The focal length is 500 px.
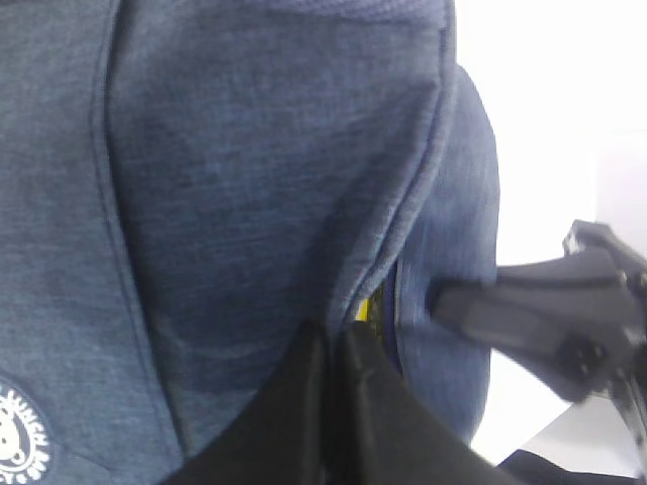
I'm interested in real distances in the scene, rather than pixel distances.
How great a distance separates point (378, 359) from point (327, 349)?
0.47 inches

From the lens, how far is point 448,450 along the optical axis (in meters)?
0.069

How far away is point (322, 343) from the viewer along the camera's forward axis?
4.08 inches

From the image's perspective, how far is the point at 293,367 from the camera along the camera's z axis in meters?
0.093

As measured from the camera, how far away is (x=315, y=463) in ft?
0.222

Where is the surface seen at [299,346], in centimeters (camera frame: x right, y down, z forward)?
(-0.5, 2.4, 10.1)

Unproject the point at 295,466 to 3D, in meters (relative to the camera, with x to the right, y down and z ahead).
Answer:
(-0.004, 0.031, 0.064)

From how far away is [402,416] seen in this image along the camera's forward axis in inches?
3.06

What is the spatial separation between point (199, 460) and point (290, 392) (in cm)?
2.2

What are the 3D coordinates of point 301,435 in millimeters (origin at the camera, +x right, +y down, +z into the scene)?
(-3, 30, 72)

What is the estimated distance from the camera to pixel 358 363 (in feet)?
0.310

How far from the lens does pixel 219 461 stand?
0.066 metres

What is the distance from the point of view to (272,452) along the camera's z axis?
0.222ft

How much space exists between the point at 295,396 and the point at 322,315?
0.037 metres

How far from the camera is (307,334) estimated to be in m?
0.106
